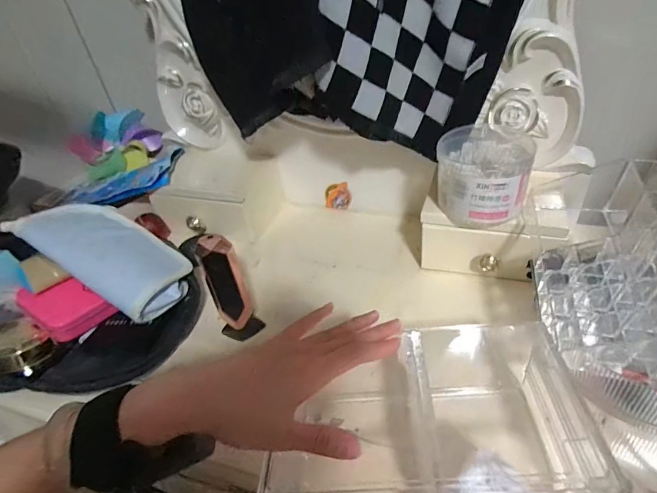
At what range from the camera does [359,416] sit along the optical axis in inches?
15.78

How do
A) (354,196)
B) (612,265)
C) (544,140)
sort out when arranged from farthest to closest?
(354,196) → (544,140) → (612,265)

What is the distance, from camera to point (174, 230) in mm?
693

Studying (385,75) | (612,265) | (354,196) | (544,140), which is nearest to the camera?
(612,265)

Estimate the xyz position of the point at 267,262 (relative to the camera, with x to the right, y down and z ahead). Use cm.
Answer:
(-9.2, 2.3, 62.2)

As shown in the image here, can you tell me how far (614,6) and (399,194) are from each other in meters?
0.382

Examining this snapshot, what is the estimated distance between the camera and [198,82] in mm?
649

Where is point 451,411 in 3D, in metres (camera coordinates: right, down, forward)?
(0.123, 0.164, 0.388)

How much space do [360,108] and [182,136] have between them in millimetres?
370

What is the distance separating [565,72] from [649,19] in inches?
5.46

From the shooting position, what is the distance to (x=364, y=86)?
45.8 cm

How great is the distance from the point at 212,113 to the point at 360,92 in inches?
12.17

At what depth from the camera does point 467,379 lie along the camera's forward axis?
43.3 cm

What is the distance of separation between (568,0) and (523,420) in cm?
45.0

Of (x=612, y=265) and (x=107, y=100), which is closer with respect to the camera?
(x=612, y=265)

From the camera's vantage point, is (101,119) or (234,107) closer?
(234,107)

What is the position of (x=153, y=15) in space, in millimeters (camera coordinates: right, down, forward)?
(-258, -345, 599)

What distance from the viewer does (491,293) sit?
507 mm

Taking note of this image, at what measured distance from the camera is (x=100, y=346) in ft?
1.616

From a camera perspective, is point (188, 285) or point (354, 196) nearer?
point (188, 285)

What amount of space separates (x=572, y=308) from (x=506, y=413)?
4.78 inches

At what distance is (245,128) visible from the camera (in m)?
0.569

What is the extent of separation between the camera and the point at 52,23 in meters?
0.701
